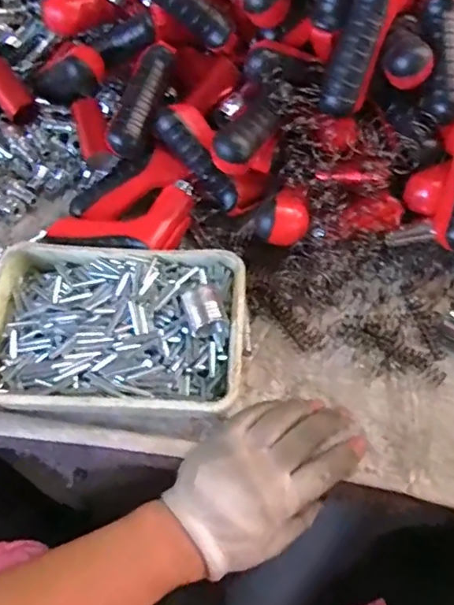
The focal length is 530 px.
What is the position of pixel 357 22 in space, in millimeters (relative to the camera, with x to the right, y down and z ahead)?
(106, -227, 424)

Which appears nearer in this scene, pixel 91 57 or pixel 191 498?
pixel 191 498

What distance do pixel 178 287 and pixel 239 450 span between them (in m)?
0.138

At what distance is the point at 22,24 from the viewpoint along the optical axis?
60.0 cm

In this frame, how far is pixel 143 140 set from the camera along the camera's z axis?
47.5cm

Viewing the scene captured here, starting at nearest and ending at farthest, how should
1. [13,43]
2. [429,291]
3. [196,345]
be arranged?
[196,345]
[429,291]
[13,43]

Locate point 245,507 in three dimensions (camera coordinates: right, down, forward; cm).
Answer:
(1.2, 13.3, 35.3)

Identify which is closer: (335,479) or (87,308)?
(335,479)

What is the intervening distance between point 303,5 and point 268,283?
0.257 m

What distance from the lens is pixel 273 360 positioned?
1.450 ft

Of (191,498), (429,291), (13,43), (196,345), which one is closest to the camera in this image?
(191,498)

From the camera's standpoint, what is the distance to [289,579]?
897 millimetres

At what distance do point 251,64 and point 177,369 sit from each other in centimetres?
28.7

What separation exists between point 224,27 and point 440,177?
9.23 inches

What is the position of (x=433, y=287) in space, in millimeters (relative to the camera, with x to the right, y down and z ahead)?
(185, -14, 476)

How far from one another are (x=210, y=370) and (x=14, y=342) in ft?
0.505

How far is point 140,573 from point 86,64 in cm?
42.3

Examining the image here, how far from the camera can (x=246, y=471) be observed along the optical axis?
14.33 inches

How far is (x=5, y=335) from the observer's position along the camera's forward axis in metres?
0.416

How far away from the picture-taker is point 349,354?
0.442m

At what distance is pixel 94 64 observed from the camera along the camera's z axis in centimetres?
48.6

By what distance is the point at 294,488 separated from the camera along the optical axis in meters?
0.367

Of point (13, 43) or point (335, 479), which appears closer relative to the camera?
point (335, 479)
